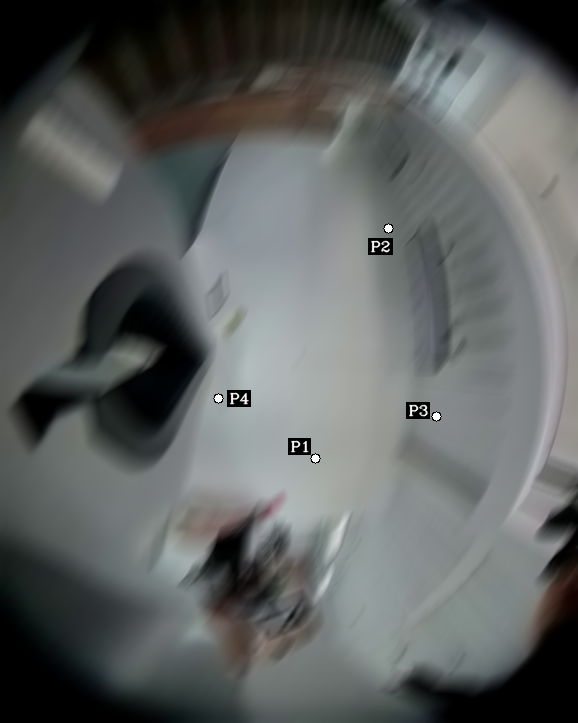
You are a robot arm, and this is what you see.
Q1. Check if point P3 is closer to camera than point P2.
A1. Yep

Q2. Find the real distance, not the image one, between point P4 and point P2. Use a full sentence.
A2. The distance of point P4 from point P2 is about 2.82 m.

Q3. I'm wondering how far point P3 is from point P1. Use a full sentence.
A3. A straight line from point P1 to point P3 would be 1.31 m long.

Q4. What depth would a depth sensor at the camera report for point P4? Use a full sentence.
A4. The distance between the lens and point P4 is 1.53 m.

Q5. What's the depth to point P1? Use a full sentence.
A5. Point P1 has a depth from the camera of 1.60 m.

